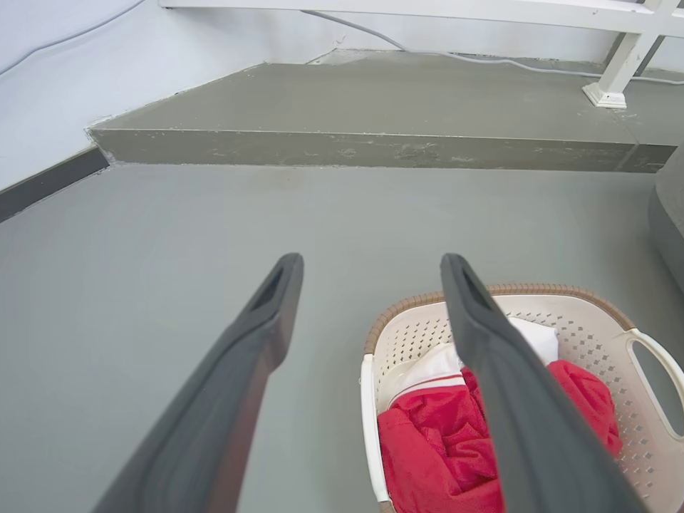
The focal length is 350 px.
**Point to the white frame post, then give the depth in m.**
x=618, y=78, 0.635 m

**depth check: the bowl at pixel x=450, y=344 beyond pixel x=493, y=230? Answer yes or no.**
No bowl in this image.

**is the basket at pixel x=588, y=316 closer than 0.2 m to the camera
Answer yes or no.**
No.

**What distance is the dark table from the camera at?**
Can't see any dark table.

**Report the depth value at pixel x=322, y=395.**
0.432 m.

